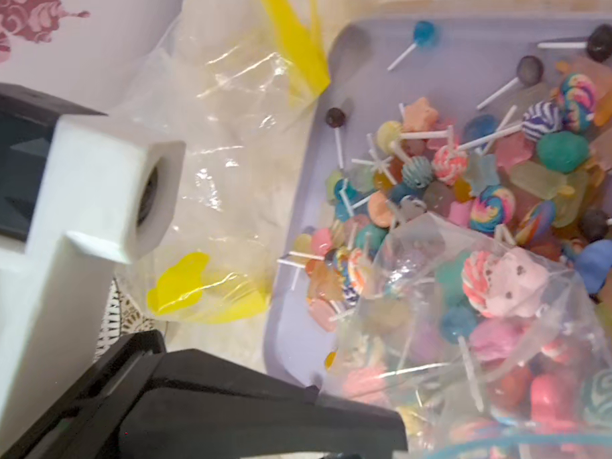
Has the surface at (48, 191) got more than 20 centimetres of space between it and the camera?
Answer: no
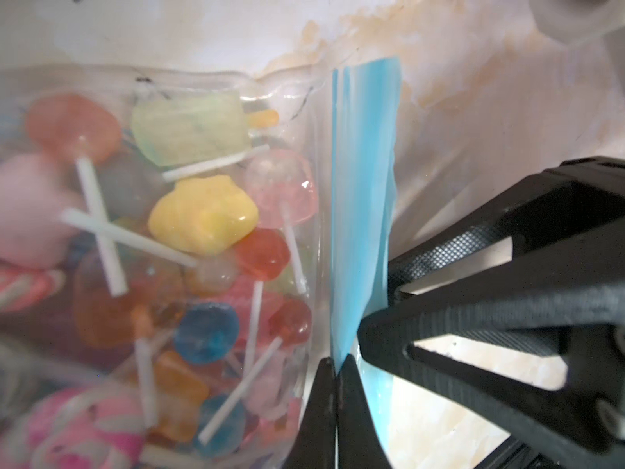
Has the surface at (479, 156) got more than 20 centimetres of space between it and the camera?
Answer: no
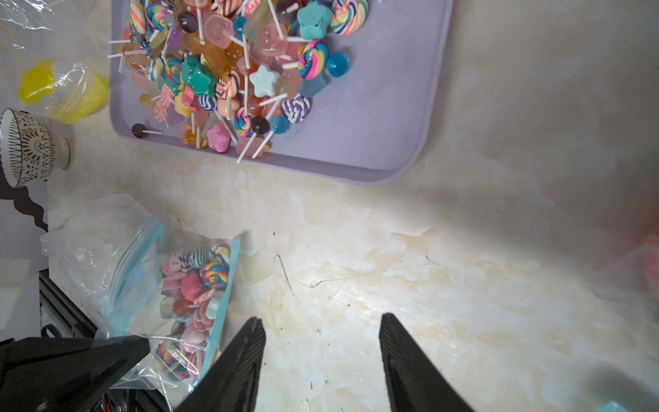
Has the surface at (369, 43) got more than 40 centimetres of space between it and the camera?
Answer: no
